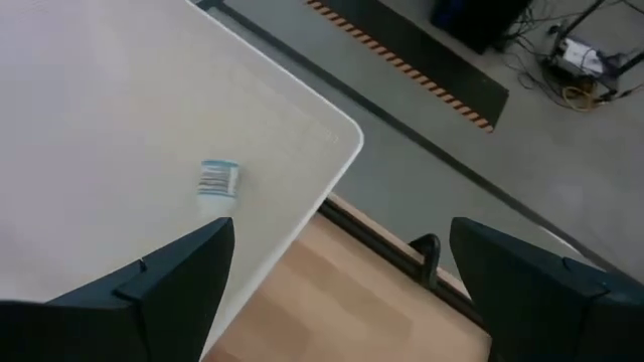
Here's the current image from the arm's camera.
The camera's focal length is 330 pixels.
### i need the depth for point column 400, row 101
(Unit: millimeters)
Around 1878 millimeters.

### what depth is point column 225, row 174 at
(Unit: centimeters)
Around 41.4 centimeters.

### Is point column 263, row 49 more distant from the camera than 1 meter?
Yes.

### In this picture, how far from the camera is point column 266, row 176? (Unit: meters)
Around 0.439 meters.

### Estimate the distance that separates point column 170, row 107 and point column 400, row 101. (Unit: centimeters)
Around 160.9 centimeters.

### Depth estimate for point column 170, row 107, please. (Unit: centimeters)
Around 45.5 centimeters.

